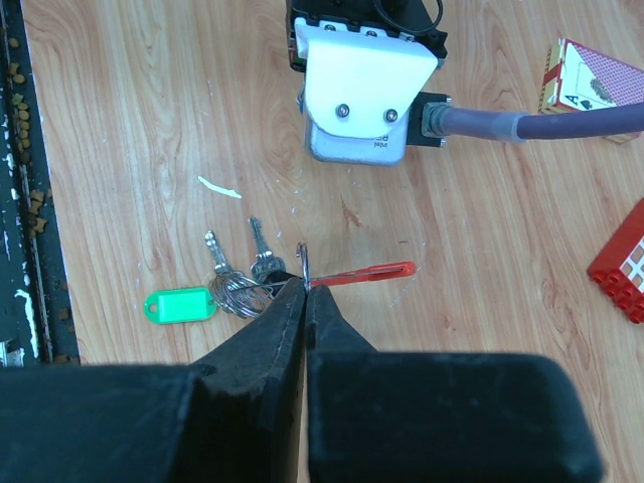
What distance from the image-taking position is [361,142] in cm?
17.3

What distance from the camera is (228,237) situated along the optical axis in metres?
0.313

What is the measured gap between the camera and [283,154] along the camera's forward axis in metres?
0.329

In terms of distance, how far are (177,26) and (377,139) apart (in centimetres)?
23.5

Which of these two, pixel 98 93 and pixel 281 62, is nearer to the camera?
pixel 98 93

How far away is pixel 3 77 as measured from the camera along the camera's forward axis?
0.976ft

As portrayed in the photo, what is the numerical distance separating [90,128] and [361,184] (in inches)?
7.92

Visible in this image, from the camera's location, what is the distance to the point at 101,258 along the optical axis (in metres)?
0.294

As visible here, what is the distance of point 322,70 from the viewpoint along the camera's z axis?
0.164 m

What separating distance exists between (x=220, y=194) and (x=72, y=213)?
0.327 feet

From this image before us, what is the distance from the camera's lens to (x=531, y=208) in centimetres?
36.8

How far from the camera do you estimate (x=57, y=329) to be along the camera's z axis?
11.52 inches

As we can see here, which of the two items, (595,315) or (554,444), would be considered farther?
(595,315)

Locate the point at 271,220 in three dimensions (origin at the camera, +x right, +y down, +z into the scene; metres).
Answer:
(-0.038, -0.015, 0.321)

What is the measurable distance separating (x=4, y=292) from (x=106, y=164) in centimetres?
10.6

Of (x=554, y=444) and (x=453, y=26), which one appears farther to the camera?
(x=453, y=26)

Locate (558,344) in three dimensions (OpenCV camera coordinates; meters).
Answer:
(0.197, 0.086, 0.356)
